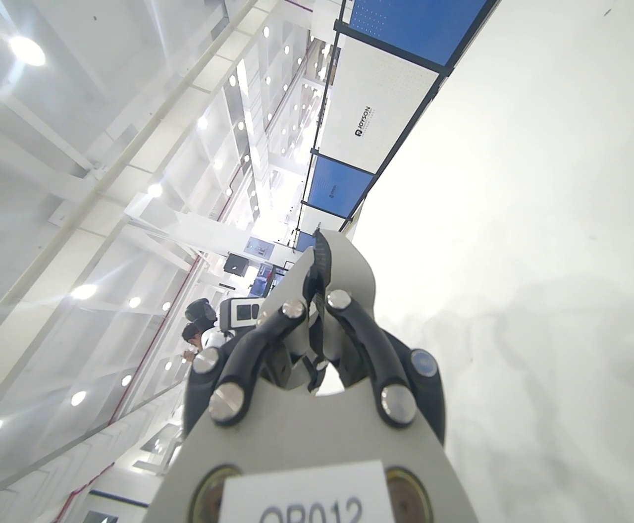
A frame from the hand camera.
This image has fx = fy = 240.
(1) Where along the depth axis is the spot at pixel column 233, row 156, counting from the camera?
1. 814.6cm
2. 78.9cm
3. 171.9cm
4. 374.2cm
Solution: 1
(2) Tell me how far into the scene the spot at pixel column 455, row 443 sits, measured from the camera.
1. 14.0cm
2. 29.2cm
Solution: 1
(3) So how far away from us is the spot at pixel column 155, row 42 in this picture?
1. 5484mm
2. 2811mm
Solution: 1
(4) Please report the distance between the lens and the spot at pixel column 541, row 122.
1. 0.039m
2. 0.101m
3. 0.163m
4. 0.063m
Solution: 3
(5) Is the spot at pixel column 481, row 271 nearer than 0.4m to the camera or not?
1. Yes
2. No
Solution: 1
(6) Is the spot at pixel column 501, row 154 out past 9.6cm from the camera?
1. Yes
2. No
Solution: 1
